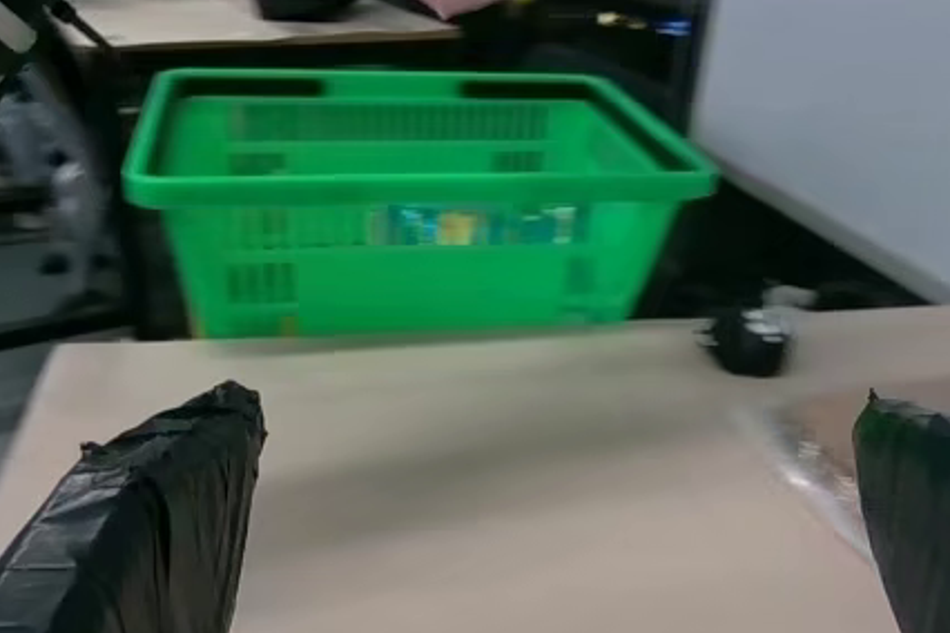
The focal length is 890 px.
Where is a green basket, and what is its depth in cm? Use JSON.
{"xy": [315, 239], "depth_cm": 60.6}
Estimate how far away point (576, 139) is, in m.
0.840
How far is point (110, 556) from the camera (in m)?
0.065
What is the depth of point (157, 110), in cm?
67.0
